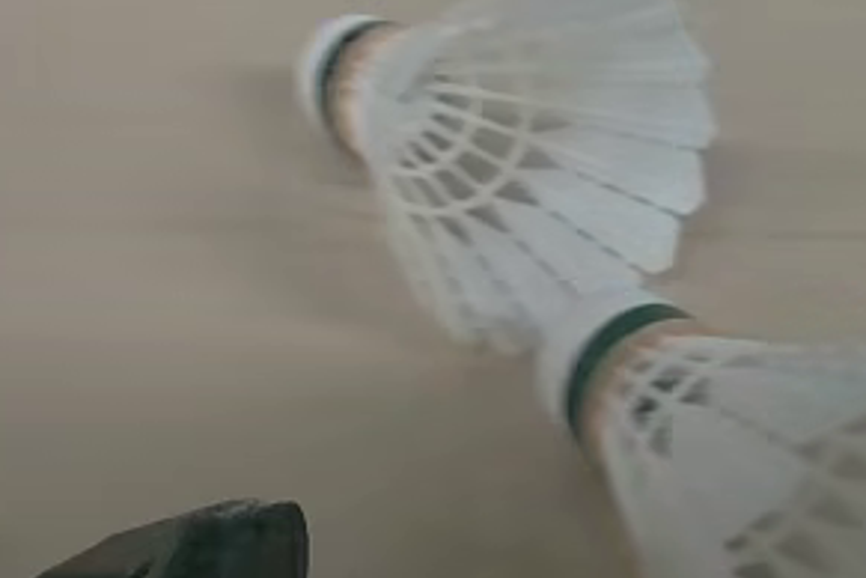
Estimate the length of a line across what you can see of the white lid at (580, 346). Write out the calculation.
Physical size ≈ 1.9 cm
Opposite edges: (539, 393), (630, 291)
Size in the image = √((630 − 539)² + (393 − 291)²) = 137 px
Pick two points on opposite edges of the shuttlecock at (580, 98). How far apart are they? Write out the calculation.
Physical size ≈ 5.7 cm
Opposite edges: (384, 209), (688, 39)
Size in the image = √((688 − 384)² + (209 − 39)²) = 348 px
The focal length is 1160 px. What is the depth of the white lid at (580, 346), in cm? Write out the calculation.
Depth = focal length × physical size ÷ size in the image = 1160 × 1.9 ÷ 137 = 16.1 cm
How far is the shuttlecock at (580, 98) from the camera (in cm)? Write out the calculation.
Depth = focal length × physical size ÷ size in the image = 1160 × 5.7 ÷ 348 = 19.0 cm
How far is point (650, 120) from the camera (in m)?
0.187
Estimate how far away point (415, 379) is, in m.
0.180
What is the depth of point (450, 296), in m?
0.190
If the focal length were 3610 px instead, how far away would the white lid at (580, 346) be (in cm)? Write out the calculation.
Depth = focal length × physical size ÷ size in the image = 3610 × 1.9 ÷ 137 = 50.1 cm
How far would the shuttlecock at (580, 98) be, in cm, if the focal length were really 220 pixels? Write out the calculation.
Depth = focal length × physical size ÷ size in the image = 220 × 5.7 ÷ 348 = 3.6 cm
